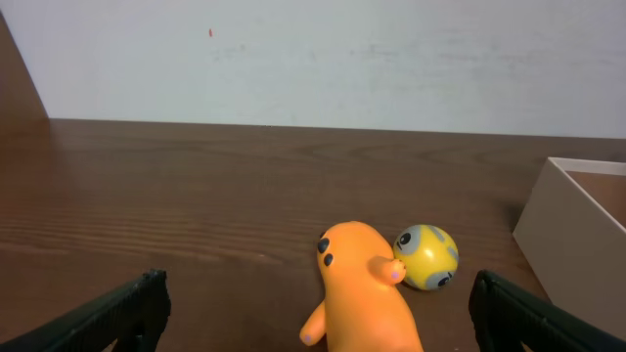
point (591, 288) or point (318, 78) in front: Point (591, 288)
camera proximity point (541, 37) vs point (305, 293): Point (305, 293)
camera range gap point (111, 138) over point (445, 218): 15.9 centimeters
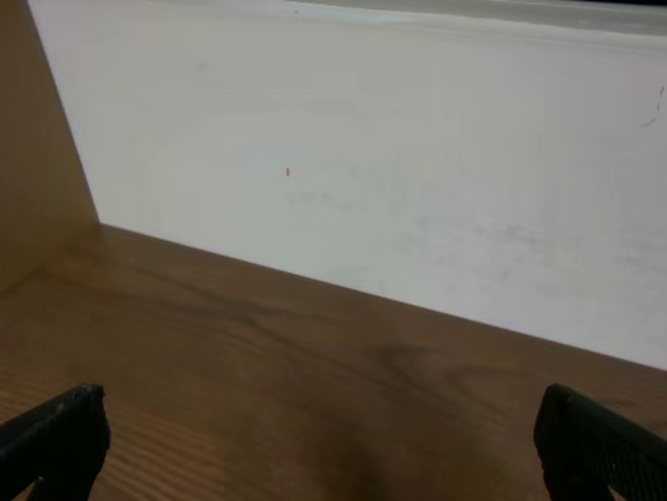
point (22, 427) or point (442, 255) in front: Point (22, 427)
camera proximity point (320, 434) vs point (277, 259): Point (320, 434)
